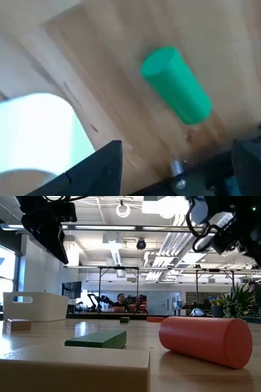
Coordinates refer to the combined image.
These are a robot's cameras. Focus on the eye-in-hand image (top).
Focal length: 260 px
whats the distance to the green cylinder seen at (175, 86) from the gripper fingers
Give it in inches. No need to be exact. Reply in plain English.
My estimate: 3 inches.
